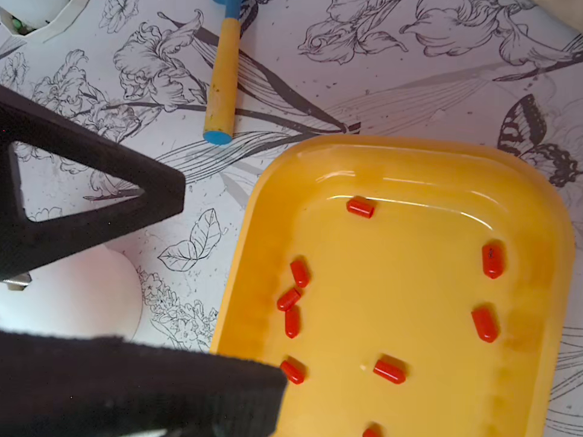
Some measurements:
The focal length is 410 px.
Taking depth into account, the surface at (191, 70) and the surface at (266, 176) are 182 mm apart.
Of the surface at (189, 78) and the surface at (496, 375), the camera is closer to the surface at (496, 375).
In camera coordinates, the surface at (266, 176) has a depth of 266 mm.
